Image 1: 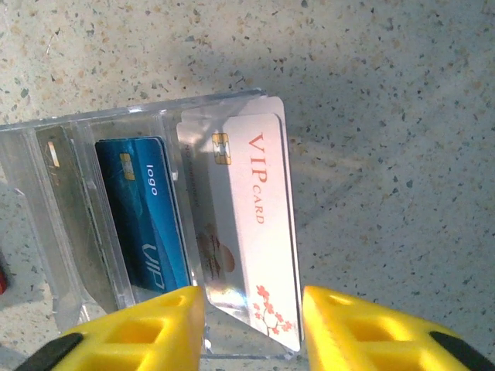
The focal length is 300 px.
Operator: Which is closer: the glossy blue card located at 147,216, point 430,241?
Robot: the glossy blue card located at 147,216
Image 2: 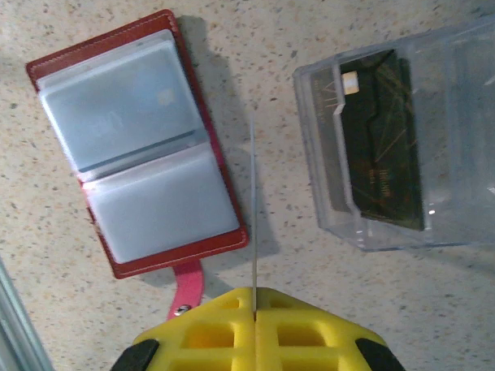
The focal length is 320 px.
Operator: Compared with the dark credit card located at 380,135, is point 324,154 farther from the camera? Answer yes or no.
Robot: yes
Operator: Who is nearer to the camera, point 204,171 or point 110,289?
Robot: Point 204,171 is closer to the camera.
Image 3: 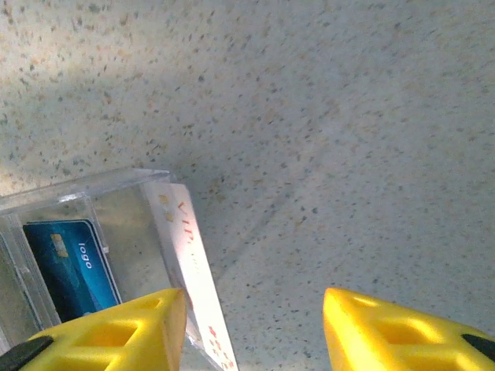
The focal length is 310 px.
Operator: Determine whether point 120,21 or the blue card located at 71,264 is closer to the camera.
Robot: Pretty sure it's the blue card located at 71,264.
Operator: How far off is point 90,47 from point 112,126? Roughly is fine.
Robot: Around 41 mm.
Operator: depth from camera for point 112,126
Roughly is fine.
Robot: 168 mm, roughly.
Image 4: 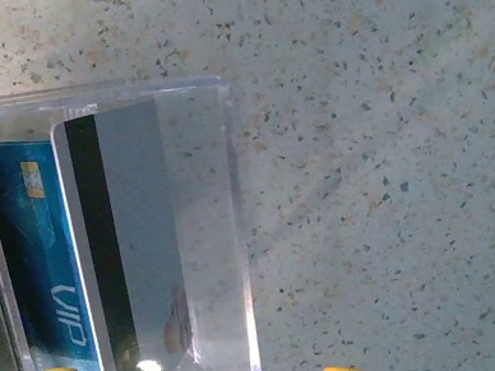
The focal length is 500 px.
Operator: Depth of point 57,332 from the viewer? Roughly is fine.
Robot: About 154 mm.
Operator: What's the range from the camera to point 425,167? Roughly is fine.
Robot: 215 mm from the camera.
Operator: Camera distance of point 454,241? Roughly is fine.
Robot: Depth: 226 mm.
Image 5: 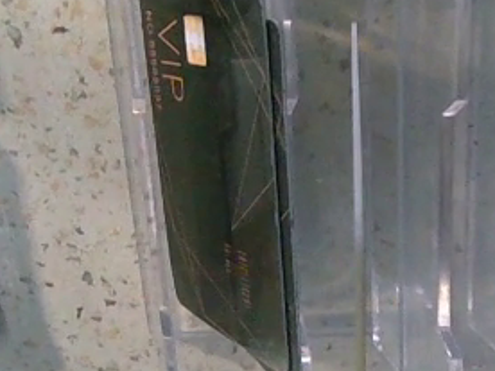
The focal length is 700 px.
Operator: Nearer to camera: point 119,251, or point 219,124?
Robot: It's point 219,124.
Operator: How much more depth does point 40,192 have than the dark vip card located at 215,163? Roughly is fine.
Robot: Around 45 mm deeper.
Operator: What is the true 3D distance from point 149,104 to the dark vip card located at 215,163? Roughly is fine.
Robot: I'd say 40 mm.
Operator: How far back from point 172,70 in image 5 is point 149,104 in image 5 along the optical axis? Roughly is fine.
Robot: Estimated 26 mm.
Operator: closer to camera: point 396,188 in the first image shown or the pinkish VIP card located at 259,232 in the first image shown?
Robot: That would be the pinkish VIP card located at 259,232 in the first image shown.
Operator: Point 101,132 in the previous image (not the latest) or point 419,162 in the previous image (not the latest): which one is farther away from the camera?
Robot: The more distant is point 419,162 in the previous image (not the latest).
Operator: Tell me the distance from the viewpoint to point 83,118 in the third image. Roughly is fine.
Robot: Close to 164 mm.
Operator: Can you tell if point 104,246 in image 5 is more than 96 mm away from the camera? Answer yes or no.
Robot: yes
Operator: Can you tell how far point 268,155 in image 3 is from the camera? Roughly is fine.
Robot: Roughly 193 mm.
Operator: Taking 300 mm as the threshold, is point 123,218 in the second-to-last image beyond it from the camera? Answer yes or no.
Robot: no
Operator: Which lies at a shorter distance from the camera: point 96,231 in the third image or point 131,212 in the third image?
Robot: Pretty sure it's point 96,231 in the third image.
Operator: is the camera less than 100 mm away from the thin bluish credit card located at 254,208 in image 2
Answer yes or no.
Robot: no
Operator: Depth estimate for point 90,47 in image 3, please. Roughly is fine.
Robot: It's roughly 160 mm from the lens.
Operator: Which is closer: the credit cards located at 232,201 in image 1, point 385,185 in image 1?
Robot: That's the credit cards located at 232,201 in image 1.
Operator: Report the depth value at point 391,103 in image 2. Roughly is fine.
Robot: Close to 151 mm.
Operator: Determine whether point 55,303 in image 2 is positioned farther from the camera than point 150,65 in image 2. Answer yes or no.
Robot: yes
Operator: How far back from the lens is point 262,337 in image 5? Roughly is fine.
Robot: Maybe 167 mm.
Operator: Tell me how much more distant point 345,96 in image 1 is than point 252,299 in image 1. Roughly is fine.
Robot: Point 345,96 in image 1 is farther by 43 mm.
